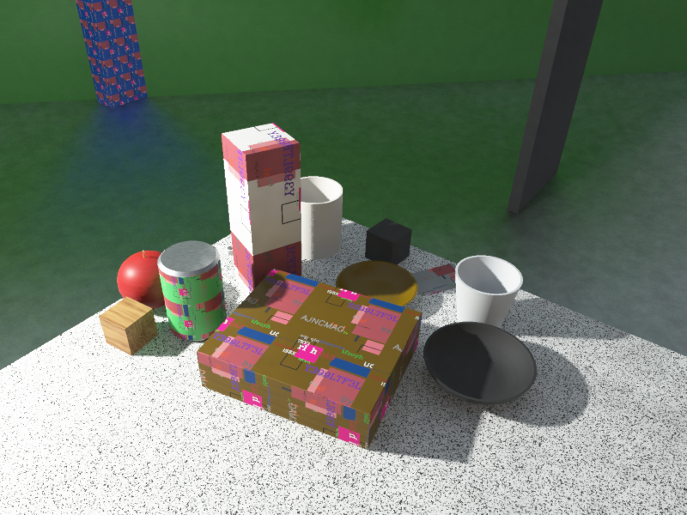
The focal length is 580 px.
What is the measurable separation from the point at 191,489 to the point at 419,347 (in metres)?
0.322

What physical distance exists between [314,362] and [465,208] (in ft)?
5.946

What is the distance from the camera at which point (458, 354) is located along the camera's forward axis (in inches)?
28.68

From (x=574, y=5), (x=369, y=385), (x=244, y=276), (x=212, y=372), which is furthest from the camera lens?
(x=574, y=5)

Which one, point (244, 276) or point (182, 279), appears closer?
point (182, 279)

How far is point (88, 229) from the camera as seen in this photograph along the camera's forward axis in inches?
83.94

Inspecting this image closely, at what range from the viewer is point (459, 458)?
609mm

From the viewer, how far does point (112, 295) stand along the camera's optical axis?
71.95 inches

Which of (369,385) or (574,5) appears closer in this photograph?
(369,385)

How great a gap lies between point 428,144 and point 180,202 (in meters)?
1.234

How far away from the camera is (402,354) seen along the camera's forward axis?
0.660 metres

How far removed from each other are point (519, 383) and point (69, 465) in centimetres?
49.7

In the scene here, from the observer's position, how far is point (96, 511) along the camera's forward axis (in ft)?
1.804

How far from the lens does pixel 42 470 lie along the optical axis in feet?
1.913

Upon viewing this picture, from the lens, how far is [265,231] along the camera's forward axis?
2.445 ft

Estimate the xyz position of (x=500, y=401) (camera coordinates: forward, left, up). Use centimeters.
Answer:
(63.2, -17.1, -15.7)

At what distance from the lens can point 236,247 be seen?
2.637 ft

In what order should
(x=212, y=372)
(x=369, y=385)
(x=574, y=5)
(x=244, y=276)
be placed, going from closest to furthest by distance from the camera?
(x=369, y=385), (x=212, y=372), (x=244, y=276), (x=574, y=5)

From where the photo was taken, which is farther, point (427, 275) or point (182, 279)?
point (427, 275)

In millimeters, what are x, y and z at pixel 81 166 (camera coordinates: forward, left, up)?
(2537, 1146, 396)

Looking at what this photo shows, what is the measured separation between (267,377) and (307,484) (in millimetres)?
116

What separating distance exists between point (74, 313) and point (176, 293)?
4.040ft

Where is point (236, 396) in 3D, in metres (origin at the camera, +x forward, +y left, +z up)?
(0.660, 0.122, -0.158)
